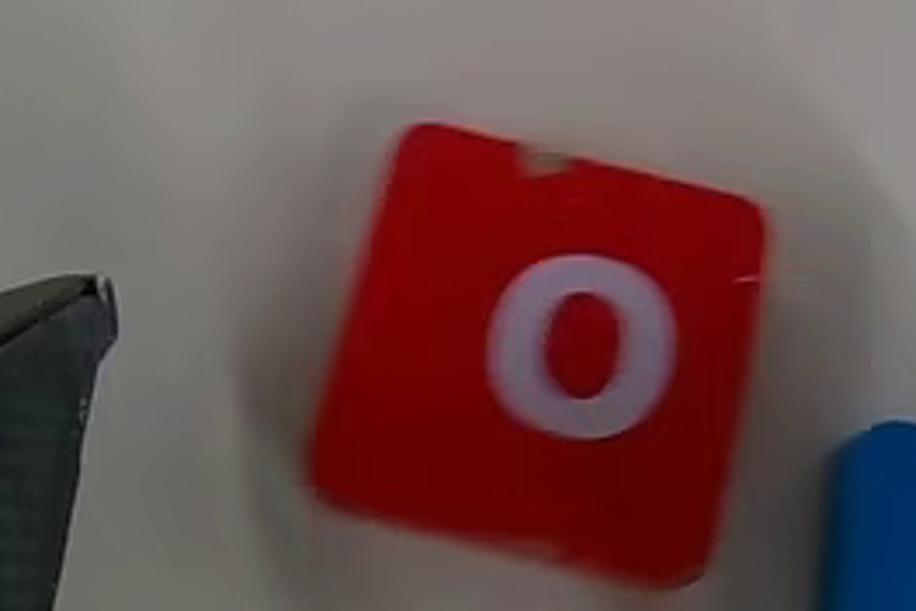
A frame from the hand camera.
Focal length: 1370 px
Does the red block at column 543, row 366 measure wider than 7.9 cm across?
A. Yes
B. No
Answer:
B
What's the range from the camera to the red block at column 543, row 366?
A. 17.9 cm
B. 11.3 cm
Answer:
B
